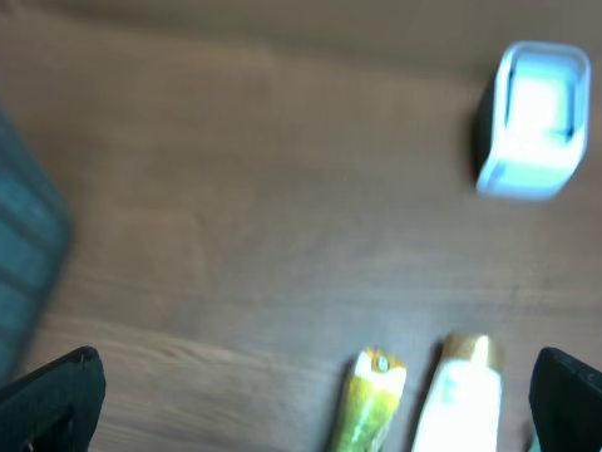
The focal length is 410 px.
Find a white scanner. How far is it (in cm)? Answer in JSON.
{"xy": [534, 119], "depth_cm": 40.6}
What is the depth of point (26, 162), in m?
0.301
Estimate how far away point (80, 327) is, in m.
0.368
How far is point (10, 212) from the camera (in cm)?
28.4
